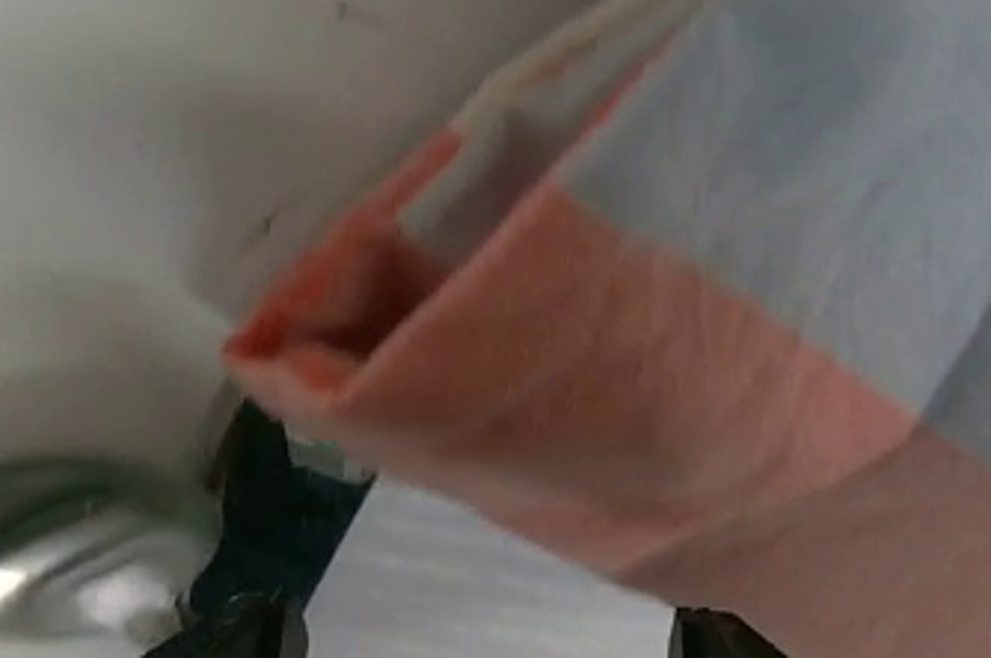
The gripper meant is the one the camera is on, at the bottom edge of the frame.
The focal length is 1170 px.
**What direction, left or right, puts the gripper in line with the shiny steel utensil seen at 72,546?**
Left.

